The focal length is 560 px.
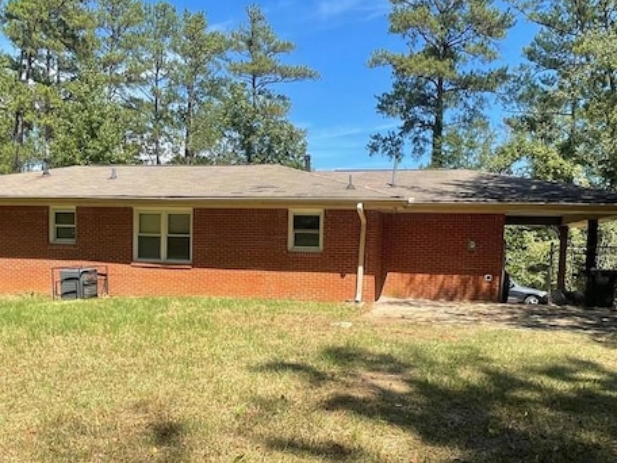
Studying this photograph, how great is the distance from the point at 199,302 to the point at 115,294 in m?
3.04

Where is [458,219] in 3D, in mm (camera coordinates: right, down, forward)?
(3299, -239, 12578)

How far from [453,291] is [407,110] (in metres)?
18.3

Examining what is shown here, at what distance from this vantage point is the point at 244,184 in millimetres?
13228

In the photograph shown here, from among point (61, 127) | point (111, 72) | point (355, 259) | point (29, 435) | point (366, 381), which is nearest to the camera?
point (29, 435)

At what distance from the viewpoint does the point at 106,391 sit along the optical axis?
4.77 meters

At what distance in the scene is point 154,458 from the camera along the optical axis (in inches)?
136

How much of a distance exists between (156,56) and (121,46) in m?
1.91

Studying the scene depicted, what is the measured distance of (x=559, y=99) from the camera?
2447cm

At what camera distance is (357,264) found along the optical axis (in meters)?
11.7

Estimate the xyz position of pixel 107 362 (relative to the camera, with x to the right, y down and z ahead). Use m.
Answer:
(-2.11, 1.37, 5.82)

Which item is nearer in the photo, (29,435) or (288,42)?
(29,435)

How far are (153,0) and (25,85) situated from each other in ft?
30.3

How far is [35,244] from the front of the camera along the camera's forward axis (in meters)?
13.2

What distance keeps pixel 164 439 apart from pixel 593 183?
22.3 m

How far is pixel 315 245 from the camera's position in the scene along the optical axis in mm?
12136

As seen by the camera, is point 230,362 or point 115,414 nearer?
point 115,414

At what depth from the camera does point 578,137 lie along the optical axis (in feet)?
76.2

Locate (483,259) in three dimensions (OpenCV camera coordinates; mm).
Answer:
(3877, 628, 12563)

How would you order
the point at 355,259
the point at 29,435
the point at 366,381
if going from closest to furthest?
the point at 29,435 → the point at 366,381 → the point at 355,259

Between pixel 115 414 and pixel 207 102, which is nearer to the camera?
pixel 115 414

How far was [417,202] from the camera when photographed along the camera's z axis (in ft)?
38.9

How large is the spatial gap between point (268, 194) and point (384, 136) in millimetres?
19831
